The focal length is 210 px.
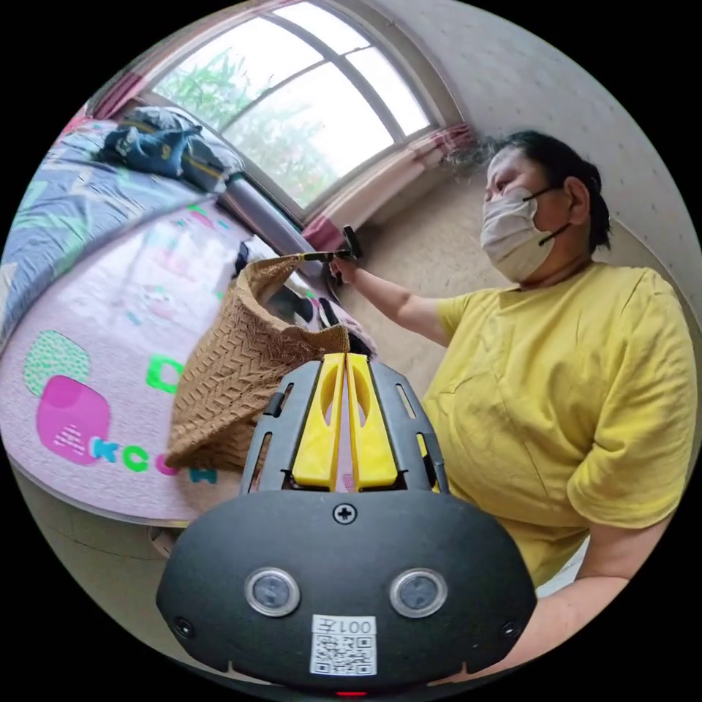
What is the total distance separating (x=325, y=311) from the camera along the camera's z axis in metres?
1.01

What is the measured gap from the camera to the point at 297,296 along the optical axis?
84.8 centimetres

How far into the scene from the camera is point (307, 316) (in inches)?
35.88
